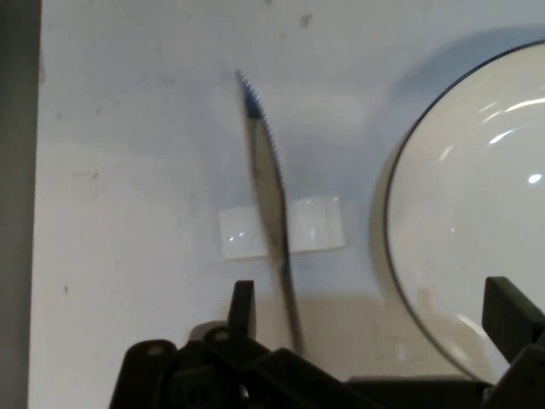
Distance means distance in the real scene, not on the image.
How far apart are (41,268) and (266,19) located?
0.219 meters

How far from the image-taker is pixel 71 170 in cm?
34.6

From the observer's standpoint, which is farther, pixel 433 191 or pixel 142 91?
pixel 142 91

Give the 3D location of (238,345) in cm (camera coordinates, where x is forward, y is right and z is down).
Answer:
(12.2, -0.8, 3.4)

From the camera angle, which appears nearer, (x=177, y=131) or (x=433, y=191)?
(x=433, y=191)

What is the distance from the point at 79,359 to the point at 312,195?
183mm

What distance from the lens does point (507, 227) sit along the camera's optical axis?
0.925 ft

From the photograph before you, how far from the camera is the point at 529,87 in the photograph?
28.3 centimetres

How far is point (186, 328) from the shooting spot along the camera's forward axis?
0.320 m

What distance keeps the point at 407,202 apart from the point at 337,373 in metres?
0.106

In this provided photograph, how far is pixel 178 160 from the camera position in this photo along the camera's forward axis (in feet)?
1.081

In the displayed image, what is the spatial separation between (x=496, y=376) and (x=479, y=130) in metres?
0.132

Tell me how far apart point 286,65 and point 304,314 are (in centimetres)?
15.2

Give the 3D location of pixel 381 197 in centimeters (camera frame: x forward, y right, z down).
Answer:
(29.9, 6.3, -0.4)

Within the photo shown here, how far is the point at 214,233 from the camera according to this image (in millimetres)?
320

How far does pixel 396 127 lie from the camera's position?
0.301m

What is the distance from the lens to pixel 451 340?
27.7 centimetres

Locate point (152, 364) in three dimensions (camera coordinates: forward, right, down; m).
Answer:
(0.115, -0.027, 0.036)

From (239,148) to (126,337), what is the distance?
0.140 meters

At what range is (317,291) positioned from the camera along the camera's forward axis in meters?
0.304
